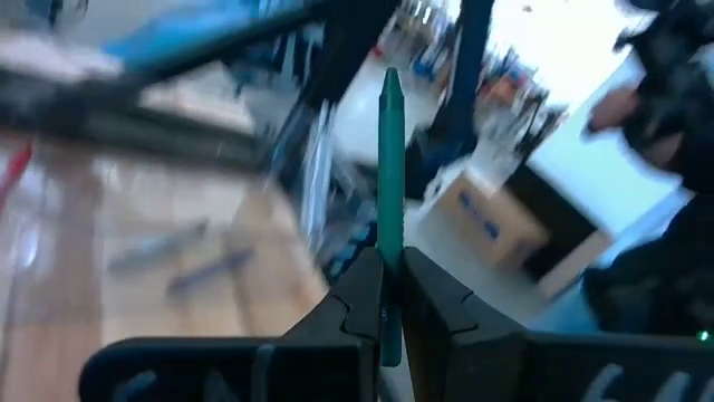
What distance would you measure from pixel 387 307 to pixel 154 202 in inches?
11.51

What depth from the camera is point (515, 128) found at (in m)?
3.340

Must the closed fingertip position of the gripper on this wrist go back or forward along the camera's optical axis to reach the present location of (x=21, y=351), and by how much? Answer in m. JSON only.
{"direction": "forward", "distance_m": 0.081}

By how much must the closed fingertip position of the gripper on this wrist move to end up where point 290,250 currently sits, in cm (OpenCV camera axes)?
(-8.0, 2.8, 25.5)

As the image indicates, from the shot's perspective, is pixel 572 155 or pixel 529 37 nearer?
pixel 572 155

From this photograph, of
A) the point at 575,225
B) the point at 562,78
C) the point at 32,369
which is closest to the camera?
the point at 32,369

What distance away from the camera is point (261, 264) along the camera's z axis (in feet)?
1.081

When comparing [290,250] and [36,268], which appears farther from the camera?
[290,250]

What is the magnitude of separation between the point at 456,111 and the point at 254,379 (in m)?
0.529

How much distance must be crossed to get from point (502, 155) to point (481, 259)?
43.45 inches

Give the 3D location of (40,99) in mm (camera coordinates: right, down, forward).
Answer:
(-259, -85, 290)

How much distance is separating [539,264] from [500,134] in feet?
4.139

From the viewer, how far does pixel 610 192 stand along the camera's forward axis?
2.642m

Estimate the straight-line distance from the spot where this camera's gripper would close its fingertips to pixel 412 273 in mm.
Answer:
24

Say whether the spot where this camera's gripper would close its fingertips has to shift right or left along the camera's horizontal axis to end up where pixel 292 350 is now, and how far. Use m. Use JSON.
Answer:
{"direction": "left", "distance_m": 0.016}

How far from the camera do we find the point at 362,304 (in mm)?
70

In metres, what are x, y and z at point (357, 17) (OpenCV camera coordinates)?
(-0.002, -0.184, 0.354)

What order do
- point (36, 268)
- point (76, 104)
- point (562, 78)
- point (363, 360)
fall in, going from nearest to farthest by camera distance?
point (363, 360), point (36, 268), point (76, 104), point (562, 78)

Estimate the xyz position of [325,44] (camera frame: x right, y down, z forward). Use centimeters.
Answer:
(-3.5, -16.2, 36.4)

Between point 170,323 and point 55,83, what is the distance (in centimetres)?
22.7

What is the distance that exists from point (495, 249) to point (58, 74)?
116.06 inches

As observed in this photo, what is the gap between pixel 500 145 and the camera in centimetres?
342.2

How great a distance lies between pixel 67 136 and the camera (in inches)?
12.33

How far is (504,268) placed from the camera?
2977 millimetres

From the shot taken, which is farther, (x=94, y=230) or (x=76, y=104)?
(x=76, y=104)

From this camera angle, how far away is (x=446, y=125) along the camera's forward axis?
1.761 feet

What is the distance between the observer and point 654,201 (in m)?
2.456
